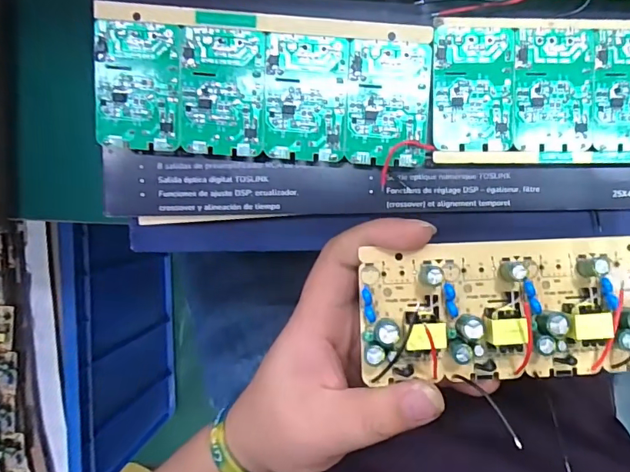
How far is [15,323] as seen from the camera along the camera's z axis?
645 mm

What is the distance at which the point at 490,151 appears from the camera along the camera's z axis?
186 millimetres

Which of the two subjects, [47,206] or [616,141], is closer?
[616,141]

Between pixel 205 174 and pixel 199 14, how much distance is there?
66mm

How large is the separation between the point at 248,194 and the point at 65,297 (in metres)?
0.565

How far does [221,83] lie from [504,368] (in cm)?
16.8

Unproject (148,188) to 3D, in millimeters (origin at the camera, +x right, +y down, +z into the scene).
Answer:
(-71, -21, 219)

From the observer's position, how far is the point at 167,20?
0.646ft

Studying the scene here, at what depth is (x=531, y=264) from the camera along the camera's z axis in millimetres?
188

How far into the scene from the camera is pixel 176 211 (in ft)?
0.722

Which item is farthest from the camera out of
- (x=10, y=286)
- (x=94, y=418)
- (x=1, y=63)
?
(x=94, y=418)

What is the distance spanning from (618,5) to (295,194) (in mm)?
162

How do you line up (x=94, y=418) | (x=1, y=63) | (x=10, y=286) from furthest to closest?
(x=94, y=418) > (x=10, y=286) > (x=1, y=63)

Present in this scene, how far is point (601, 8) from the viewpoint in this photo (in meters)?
0.175

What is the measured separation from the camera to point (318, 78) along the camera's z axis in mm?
193

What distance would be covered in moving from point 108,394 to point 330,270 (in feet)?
2.288

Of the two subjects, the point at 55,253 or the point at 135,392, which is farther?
the point at 135,392

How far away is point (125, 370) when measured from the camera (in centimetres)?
82.2

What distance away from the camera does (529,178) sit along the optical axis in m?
0.200

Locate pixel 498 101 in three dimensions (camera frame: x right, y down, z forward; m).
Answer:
(0.078, -0.058, 0.184)

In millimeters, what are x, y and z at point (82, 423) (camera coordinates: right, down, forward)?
(-317, 263, 725)

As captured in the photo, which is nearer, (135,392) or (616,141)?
(616,141)

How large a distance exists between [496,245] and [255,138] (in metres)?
0.112
